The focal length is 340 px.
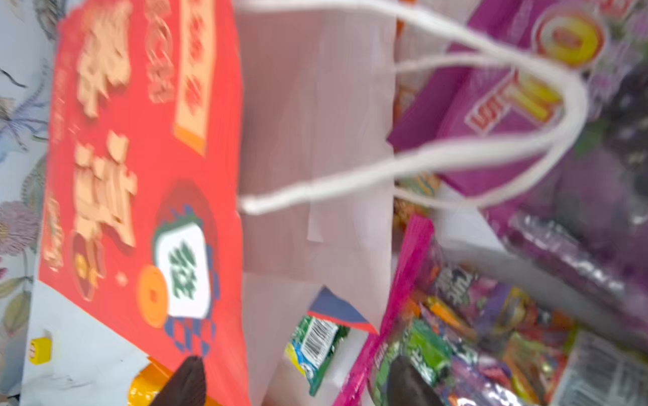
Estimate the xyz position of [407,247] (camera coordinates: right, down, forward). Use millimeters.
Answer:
(48, 24, 206)

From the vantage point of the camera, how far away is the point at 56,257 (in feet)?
0.799

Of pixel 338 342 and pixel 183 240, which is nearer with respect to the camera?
pixel 183 240

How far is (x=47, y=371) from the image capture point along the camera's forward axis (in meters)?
0.491

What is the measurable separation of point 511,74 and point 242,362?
6.37 inches

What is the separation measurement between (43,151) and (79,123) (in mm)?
523

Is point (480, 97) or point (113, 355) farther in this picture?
point (113, 355)

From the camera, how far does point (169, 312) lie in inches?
5.83

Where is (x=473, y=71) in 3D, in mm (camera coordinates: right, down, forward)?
(72, -60, 169)

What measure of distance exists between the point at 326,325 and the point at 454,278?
0.287 feet

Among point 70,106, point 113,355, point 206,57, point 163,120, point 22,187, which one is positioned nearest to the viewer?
point 206,57

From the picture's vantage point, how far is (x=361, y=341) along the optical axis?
0.797 ft

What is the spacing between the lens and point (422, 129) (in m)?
0.184

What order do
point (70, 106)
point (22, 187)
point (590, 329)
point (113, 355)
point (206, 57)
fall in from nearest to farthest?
point (206, 57) < point (590, 329) < point (70, 106) < point (113, 355) < point (22, 187)

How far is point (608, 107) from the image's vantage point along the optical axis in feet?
0.456

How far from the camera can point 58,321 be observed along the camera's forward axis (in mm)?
482

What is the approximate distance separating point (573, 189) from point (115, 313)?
225 millimetres

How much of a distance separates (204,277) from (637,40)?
0.184 metres

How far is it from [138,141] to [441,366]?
0.183 meters

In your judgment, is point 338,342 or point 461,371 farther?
point 338,342

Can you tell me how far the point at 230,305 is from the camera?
123 millimetres

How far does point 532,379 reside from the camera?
157 mm

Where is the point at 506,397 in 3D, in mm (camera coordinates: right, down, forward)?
(79, 79, 161)
